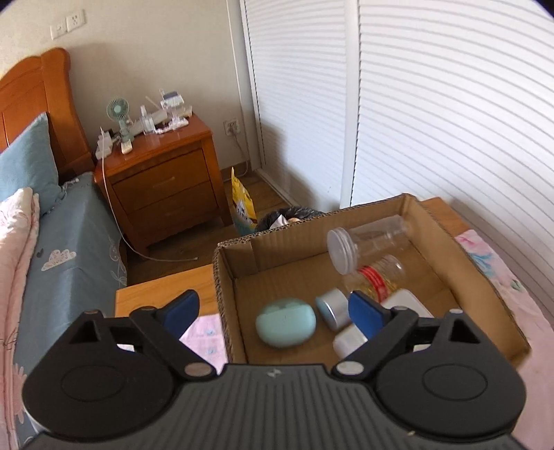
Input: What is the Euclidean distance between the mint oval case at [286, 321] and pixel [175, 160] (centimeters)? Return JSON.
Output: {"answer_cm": 82.3}
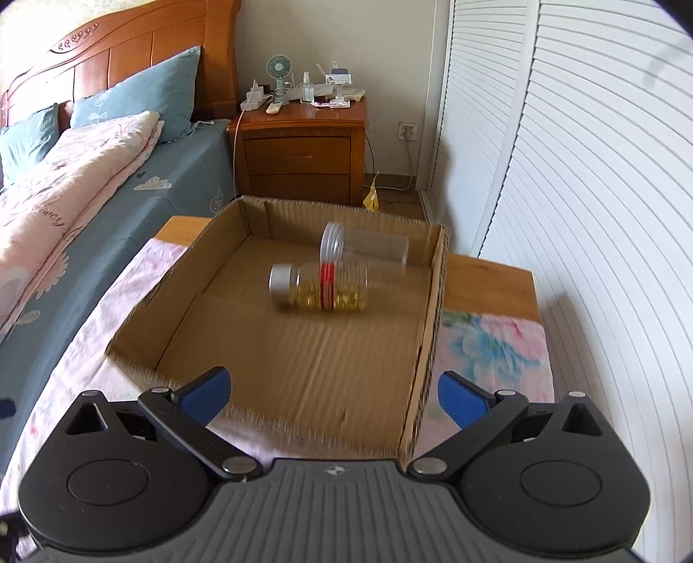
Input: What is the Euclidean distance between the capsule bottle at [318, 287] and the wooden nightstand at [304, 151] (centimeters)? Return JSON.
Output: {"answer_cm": 88.5}
